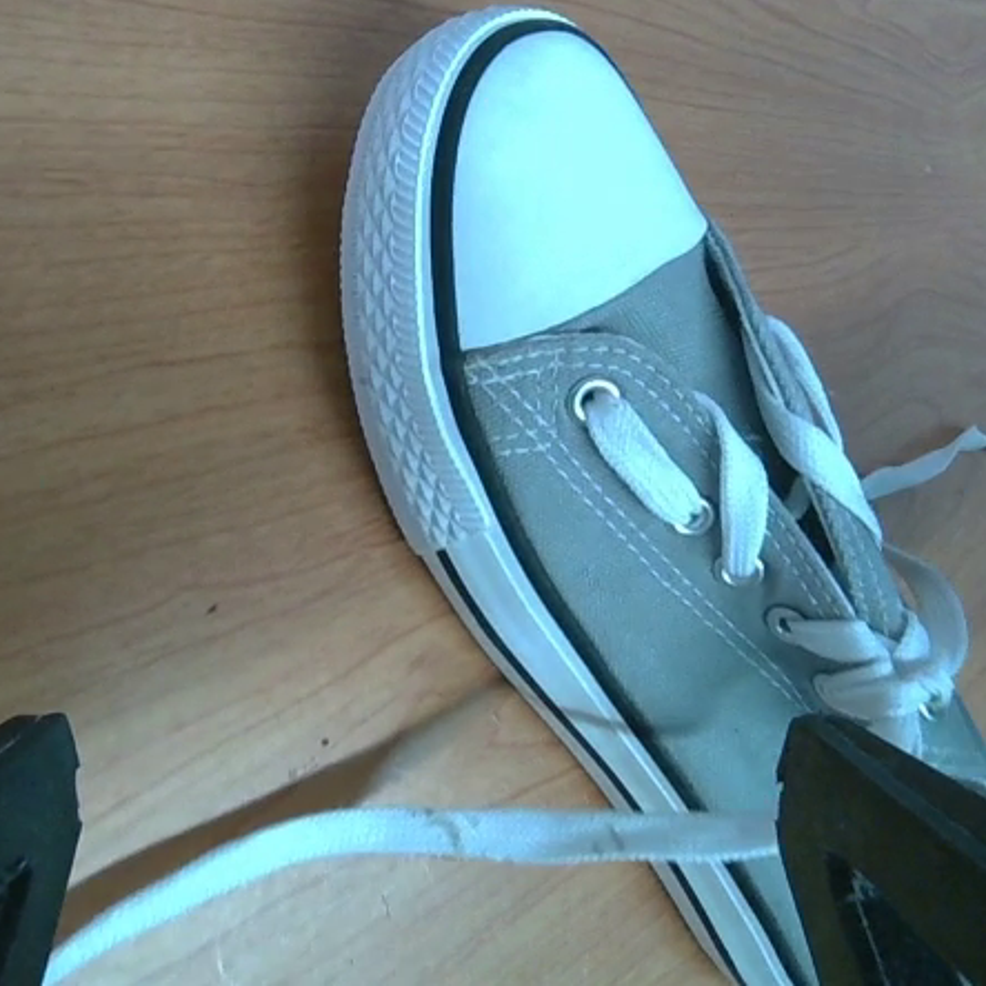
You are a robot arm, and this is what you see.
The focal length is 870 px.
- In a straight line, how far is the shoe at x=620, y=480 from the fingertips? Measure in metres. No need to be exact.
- 0.08 m
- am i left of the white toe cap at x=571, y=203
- Yes
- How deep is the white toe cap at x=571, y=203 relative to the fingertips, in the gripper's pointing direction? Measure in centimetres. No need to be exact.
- 9 cm
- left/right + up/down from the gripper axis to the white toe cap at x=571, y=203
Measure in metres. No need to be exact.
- Right: 0.03 m and up: 0.05 m
